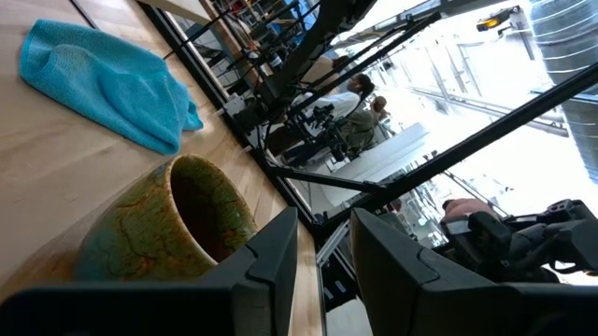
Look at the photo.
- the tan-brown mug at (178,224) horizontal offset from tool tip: 3.2 in left
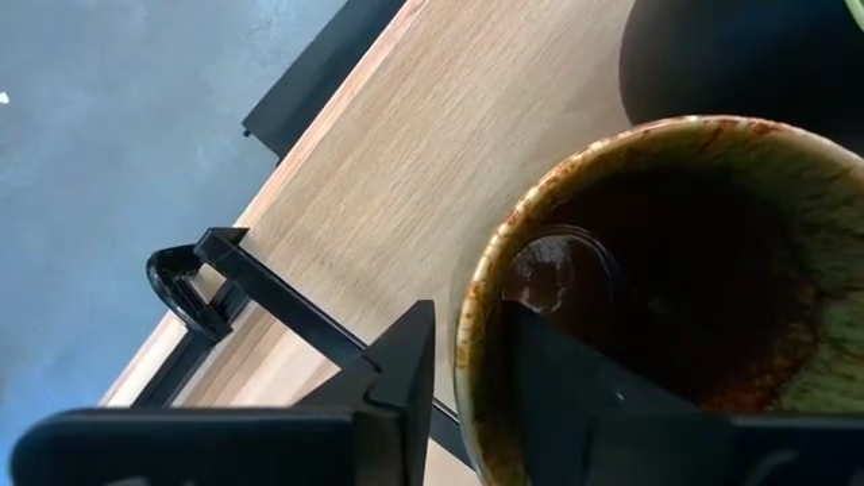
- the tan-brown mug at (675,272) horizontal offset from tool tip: 3.0 in right
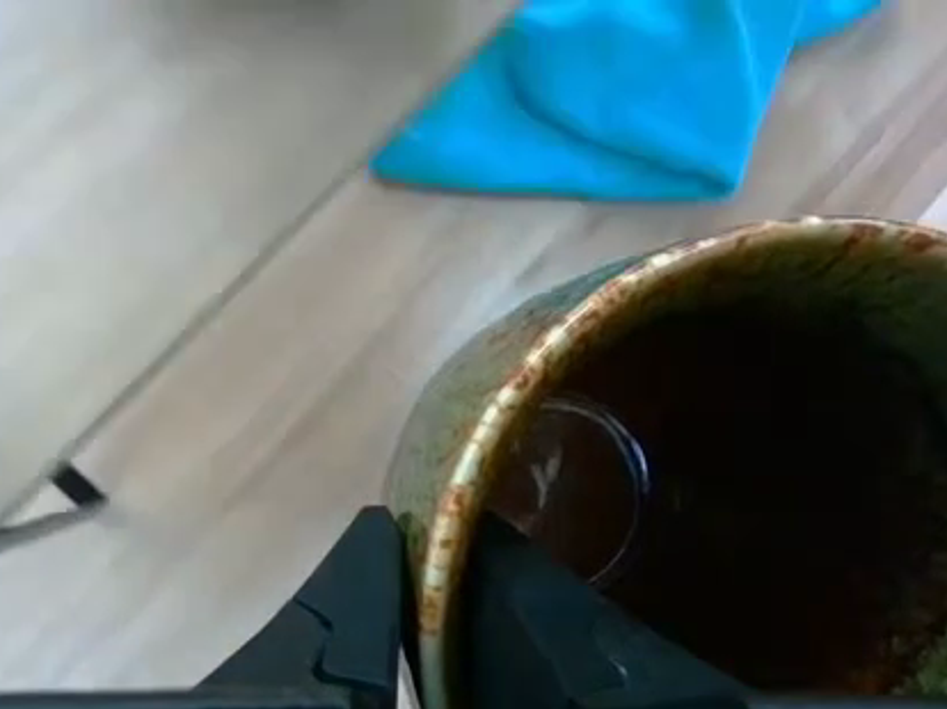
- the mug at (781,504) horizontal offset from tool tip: 3.0 in right
